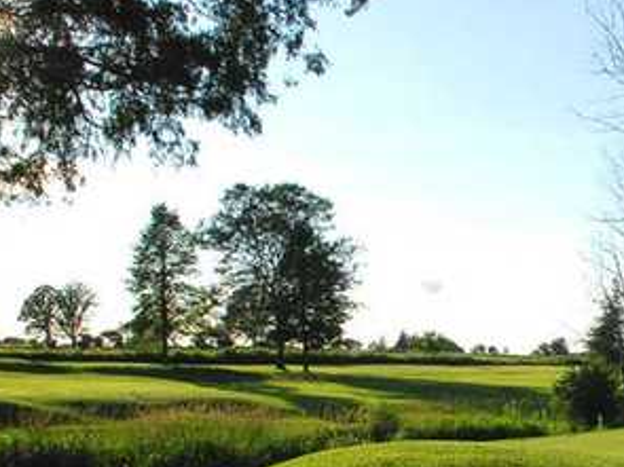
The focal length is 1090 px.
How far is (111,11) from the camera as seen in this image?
9.20 m

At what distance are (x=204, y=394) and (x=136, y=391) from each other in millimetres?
2604

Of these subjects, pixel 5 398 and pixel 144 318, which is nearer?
pixel 5 398

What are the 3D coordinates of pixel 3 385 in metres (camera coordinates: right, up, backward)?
(-11.11, -5.53, -40.49)

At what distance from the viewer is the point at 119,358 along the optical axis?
66.4 metres

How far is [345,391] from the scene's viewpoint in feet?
165

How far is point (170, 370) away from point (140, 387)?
14.7m

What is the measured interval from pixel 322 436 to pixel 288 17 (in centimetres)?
1631

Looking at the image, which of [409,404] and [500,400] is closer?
[409,404]

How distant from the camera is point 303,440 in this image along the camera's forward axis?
23816mm

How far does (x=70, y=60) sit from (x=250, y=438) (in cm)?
1486

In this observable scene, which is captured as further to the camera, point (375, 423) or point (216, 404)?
point (216, 404)

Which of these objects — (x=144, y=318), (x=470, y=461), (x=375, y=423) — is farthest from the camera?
(x=144, y=318)

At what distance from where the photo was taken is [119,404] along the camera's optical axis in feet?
116

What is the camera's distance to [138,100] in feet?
31.7

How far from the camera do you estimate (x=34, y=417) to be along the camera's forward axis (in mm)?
30370

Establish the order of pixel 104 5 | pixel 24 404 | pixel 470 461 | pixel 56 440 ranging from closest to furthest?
1. pixel 104 5
2. pixel 470 461
3. pixel 56 440
4. pixel 24 404

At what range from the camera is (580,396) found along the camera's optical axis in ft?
119

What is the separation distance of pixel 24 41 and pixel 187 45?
4.45ft

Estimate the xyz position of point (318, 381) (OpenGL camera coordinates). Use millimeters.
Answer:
(363, -7961, -58401)

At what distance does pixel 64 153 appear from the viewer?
1032 centimetres

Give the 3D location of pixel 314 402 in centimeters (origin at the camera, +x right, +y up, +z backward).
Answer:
(10, -646, -4147)

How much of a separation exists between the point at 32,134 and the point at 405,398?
37570mm
